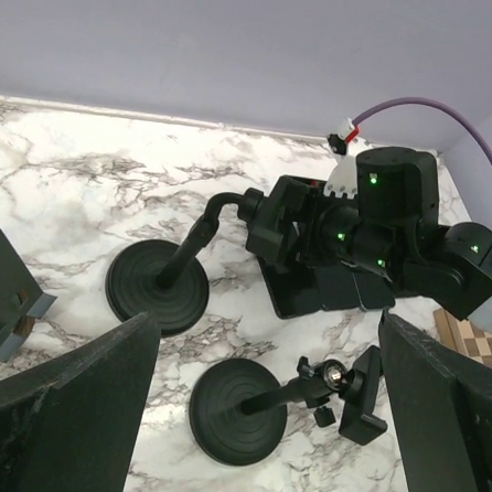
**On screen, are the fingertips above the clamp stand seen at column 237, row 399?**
Yes

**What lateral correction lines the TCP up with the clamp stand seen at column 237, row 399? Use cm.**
4.5 cm left

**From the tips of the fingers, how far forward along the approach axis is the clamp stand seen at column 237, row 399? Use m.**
Approximately 0.106 m

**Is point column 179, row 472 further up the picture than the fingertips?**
No

